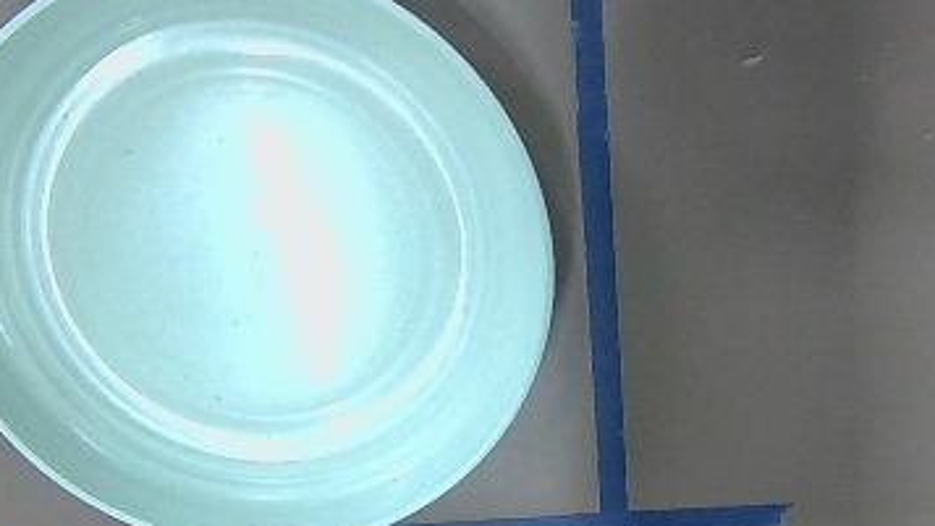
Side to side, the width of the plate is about 196 mm.
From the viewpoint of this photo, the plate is 398 mm away.
